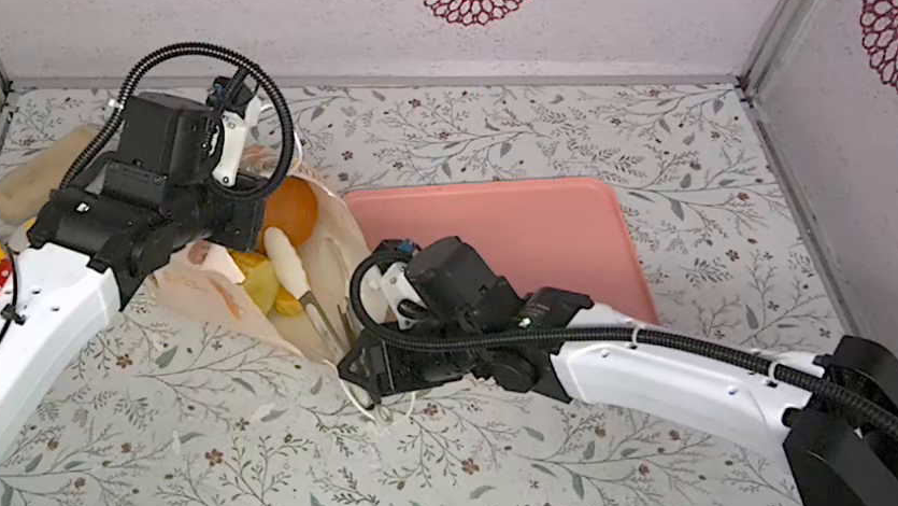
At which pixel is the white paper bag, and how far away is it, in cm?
(340, 253), 95.9 cm
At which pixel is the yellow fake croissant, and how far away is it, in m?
(256, 275), 0.881 m
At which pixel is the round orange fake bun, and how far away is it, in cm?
(290, 207), 93.2 cm
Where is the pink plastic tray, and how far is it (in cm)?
(580, 241), 105.9 cm
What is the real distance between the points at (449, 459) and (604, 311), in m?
0.351
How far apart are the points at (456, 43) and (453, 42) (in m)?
0.007
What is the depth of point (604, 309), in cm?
61.6
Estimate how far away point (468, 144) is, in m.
1.171
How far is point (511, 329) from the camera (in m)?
0.645
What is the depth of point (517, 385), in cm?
62.9
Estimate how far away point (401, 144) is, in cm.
116.9
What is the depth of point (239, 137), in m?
0.720
